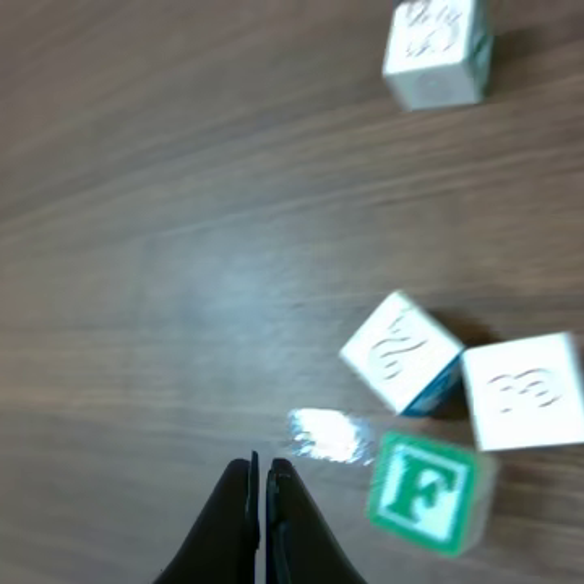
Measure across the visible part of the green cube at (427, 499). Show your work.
Physical size ~ 3.1 cm
Opposite edges: (415, 543), (445, 441)
Size in pixels = sqrt((445 - 415)**2 + (543 - 441)**2) = 106 px
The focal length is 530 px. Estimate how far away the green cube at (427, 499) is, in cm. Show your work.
Distance from the camera = focal length * physical size / size in pixels = 530 * 3.1 / 106 = 15.5 cm
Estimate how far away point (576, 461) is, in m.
0.16
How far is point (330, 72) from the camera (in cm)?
25.5
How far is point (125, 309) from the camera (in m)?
0.29
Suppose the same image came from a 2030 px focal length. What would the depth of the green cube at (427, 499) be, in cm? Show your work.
Distance from the camera = focal length * physical size / size in pixels = 2030 * 3.1 / 106 = 59.4 cm
